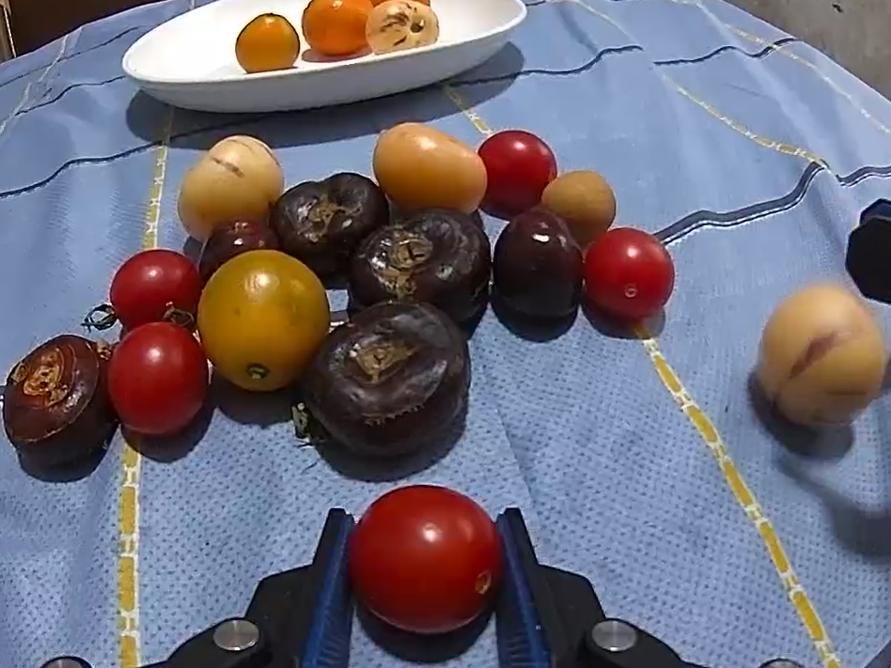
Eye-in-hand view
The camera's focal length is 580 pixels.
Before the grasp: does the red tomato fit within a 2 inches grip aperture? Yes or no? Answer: Yes.
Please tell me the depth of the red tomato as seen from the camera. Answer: 4.0 inches.
